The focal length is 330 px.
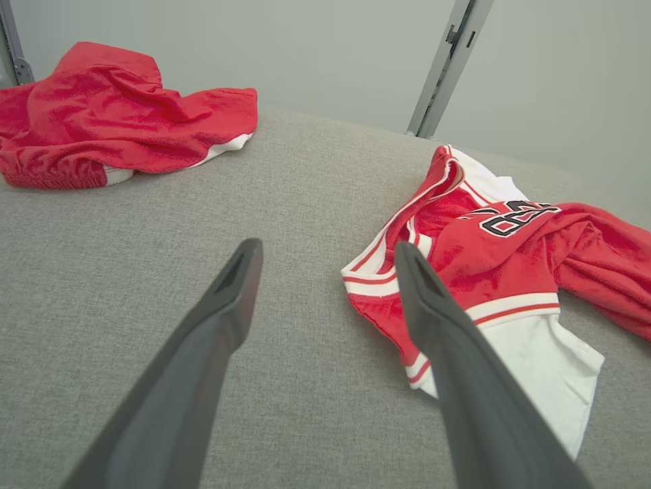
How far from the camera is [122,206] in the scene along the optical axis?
0.263m

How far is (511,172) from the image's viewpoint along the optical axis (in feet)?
1.599

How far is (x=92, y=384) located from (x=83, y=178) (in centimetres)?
16.7

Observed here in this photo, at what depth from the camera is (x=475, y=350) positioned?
69mm

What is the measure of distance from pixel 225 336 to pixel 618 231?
38.4cm

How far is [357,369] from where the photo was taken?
21.7cm

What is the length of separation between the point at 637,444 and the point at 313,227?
289mm

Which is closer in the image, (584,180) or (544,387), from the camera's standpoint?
(544,387)

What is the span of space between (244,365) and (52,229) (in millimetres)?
178

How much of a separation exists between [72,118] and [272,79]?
0.614 meters

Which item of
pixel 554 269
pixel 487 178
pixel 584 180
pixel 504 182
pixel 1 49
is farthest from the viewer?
pixel 1 49

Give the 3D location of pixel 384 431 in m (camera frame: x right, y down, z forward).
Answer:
(0.035, 0.112, 0.201)

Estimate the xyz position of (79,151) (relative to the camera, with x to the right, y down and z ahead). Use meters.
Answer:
(-0.193, -0.073, 0.248)

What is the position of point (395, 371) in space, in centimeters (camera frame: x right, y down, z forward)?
(4.7, 8.4, 22.2)

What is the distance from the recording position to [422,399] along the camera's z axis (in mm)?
216

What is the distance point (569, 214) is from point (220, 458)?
1.077 feet

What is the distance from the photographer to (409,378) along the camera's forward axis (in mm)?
205

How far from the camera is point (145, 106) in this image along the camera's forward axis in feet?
1.111

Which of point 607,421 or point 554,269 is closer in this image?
point 607,421

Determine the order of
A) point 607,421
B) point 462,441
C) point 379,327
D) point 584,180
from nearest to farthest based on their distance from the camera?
1. point 462,441
2. point 379,327
3. point 607,421
4. point 584,180

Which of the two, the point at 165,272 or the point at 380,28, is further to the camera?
the point at 380,28

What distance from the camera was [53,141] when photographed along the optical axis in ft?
0.847

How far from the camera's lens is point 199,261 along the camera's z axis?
24.1cm
